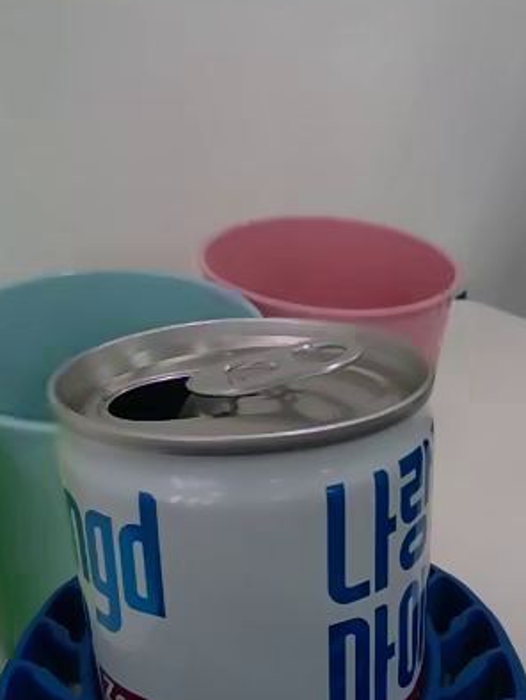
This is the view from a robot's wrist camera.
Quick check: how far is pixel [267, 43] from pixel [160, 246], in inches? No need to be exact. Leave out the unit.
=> 7
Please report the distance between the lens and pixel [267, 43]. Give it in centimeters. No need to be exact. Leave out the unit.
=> 54
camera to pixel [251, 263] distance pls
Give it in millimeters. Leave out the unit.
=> 507
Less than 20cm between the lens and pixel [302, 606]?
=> Yep.
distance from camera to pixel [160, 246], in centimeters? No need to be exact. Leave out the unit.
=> 55
